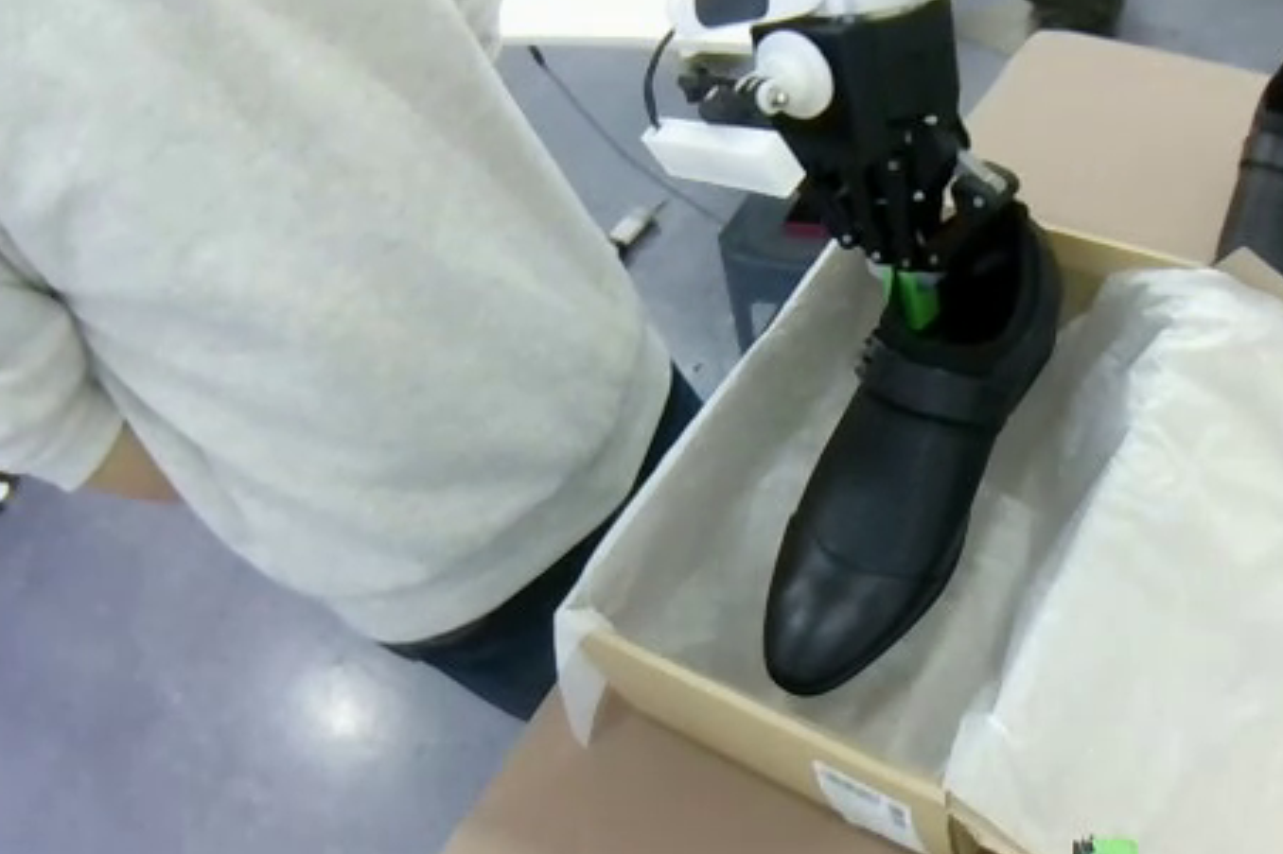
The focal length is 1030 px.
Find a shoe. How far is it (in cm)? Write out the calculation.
Location: (872, 543)
Opposite edges: (806, 693), (1023, 209)
Apparent span = sqrt((1023 - 806)^2 + (693 - 209)^2) = 530 px
True span: about 26.3 cm
Depth = focal length * true span / apparent span = 1030 * 26.3 / 530 = 51.1 cm
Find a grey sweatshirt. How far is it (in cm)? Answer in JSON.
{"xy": [217, 191], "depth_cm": 43.5}
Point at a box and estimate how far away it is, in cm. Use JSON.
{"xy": [892, 798], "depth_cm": 43.7}
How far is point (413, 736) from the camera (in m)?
1.743
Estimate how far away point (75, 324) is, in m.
0.460
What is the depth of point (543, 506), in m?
0.708
